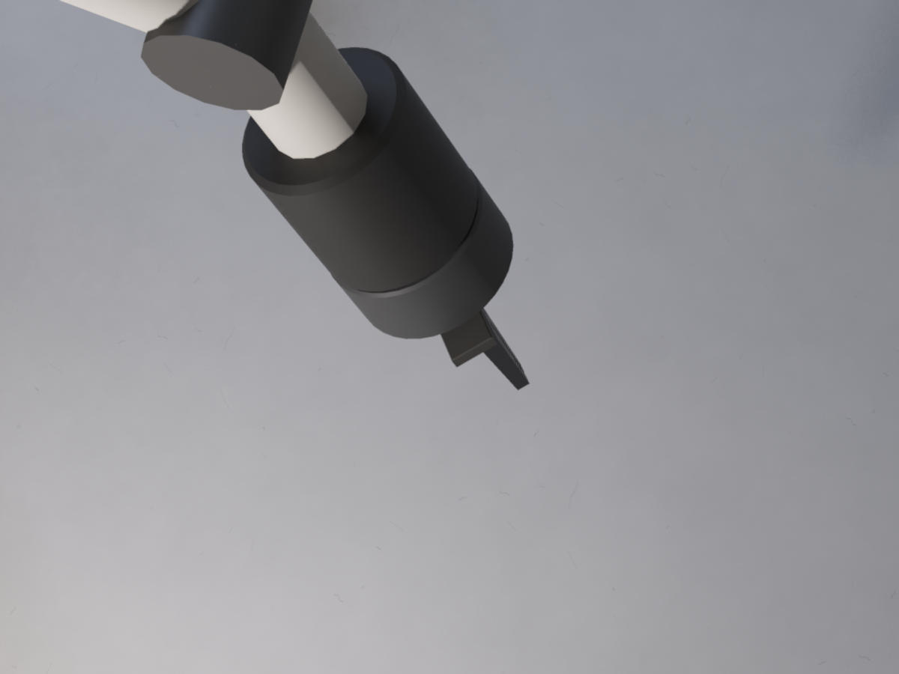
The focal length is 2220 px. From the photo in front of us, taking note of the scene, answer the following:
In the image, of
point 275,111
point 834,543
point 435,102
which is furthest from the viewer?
point 435,102

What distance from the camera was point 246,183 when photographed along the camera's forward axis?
127.1 cm

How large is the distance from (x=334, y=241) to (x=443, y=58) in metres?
0.419

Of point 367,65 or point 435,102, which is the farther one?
point 435,102

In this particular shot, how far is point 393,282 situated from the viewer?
3.025ft

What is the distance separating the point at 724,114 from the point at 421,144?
43.6 centimetres

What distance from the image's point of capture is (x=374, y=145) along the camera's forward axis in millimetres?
871

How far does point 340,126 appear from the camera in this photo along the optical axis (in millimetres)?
873

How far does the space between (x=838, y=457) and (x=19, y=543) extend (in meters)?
0.448

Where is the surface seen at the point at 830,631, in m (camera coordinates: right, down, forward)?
(0.203, 0.157, 1.182)

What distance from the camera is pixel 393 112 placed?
0.876 meters

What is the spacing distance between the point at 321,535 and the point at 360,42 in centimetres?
30.0

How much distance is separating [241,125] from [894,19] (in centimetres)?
39.0

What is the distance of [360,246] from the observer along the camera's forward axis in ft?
2.959

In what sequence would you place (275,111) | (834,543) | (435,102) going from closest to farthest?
(275,111), (834,543), (435,102)

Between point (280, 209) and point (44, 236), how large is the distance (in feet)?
1.295

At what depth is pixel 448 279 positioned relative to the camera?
36.56 inches

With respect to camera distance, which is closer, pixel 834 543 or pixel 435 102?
pixel 834 543

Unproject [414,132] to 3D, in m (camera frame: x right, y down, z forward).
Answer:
(-0.014, -0.081, 0.885)

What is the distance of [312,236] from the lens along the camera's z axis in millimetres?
905

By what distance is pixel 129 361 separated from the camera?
123.3cm

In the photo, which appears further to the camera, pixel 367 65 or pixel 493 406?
pixel 493 406

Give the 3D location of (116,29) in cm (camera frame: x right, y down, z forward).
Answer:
(-19.6, -18.1, 130.5)
